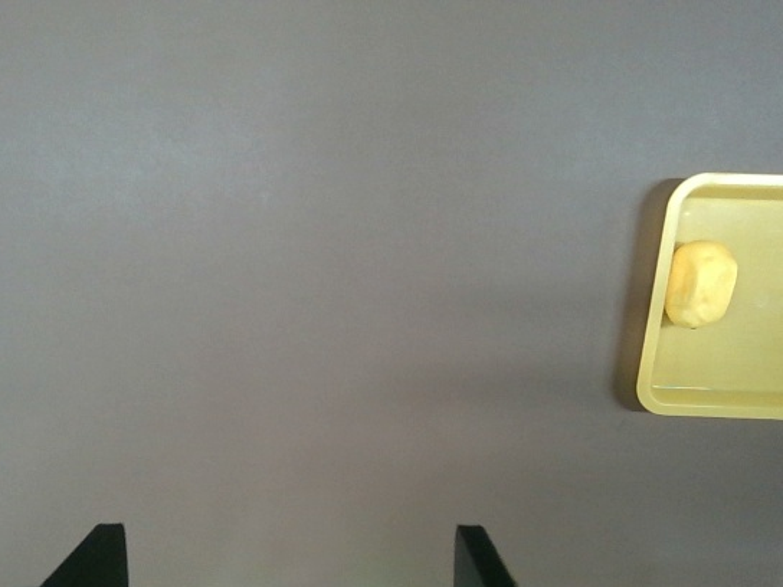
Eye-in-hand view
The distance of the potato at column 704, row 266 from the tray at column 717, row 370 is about 5.1 in.
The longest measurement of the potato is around 3.7 in.
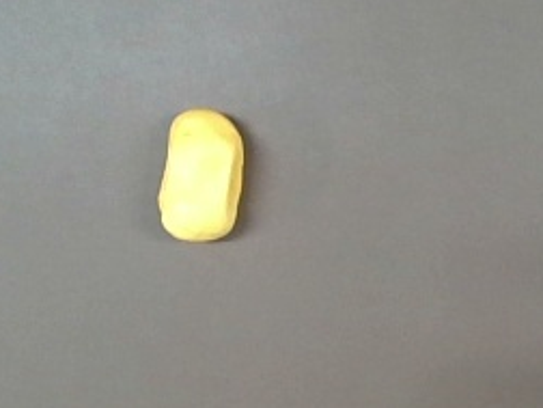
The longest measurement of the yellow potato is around 3.6 in.
